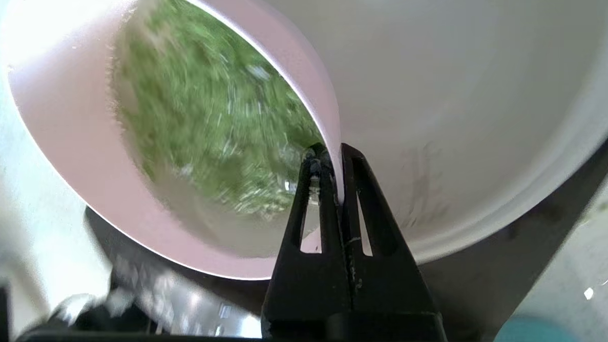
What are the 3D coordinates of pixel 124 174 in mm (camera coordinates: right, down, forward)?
(-95, 2, 175)

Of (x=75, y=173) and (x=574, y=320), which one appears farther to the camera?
(x=574, y=320)

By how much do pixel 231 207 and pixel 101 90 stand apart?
8.7cm

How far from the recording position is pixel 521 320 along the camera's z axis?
1.033ft

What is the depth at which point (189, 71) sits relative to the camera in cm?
15.2

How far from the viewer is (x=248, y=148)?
0.16 metres

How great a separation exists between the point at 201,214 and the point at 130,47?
89mm

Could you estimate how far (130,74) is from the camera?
16.0 cm

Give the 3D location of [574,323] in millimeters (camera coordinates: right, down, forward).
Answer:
(251, 142, 305)

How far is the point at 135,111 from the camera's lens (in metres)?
0.17

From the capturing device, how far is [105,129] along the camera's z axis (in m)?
0.17

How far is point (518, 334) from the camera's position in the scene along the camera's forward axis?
1.014 ft

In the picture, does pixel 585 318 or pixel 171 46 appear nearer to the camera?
pixel 171 46

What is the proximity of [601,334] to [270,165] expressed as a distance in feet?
1.16

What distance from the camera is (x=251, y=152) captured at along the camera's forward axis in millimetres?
159

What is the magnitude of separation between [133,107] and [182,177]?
0.04 metres

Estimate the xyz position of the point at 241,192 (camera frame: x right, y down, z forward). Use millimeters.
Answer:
(-33, 11, 173)

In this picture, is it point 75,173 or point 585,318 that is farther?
point 585,318

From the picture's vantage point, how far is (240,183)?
0.559ft

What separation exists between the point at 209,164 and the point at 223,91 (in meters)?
0.04

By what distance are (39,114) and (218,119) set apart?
3.06 inches
